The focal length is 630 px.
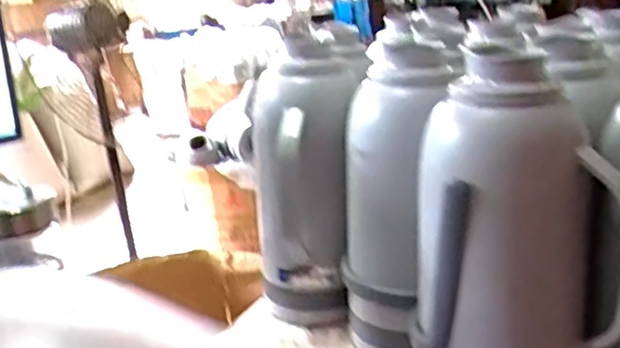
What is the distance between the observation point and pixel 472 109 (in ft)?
1.886

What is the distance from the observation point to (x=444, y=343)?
603 mm

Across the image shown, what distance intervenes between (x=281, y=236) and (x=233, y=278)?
743 mm

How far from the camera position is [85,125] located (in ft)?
6.278

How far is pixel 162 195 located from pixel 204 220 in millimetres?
219

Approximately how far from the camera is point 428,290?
611 millimetres

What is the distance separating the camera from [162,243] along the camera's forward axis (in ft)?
8.222

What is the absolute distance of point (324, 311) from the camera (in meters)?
0.859

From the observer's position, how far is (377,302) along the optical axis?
760mm

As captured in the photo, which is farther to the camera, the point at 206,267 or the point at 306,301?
the point at 206,267

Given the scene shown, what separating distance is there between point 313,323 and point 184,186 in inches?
62.08

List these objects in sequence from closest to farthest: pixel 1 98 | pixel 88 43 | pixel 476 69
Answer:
pixel 476 69
pixel 1 98
pixel 88 43

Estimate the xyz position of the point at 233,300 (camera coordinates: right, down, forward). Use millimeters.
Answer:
(-189, 314, 1556)

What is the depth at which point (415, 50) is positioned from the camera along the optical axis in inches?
28.42

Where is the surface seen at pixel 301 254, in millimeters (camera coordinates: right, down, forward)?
(-11, 107, 833)

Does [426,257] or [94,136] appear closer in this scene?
[426,257]

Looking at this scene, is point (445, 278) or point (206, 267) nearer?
point (445, 278)

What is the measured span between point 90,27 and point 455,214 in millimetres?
1610

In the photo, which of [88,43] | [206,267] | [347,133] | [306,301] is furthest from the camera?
[88,43]

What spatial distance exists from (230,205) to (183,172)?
23.7 cm

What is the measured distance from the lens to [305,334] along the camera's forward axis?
2.849ft

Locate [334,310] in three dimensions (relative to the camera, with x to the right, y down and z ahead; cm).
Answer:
(3.3, 18.5, 85.0)

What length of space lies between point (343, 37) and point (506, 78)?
486 mm
